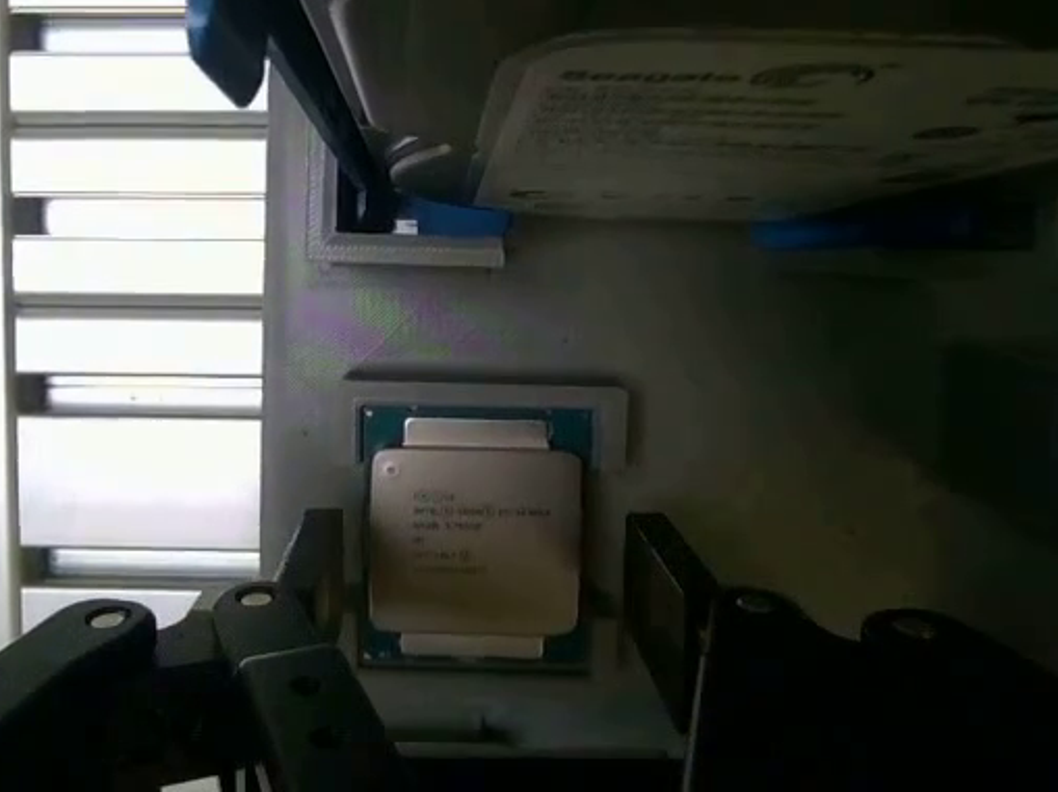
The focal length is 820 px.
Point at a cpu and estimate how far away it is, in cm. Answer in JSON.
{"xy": [474, 539], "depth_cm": 16.1}
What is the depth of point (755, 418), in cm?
17.2
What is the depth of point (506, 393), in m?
0.163
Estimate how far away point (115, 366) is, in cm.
18.3
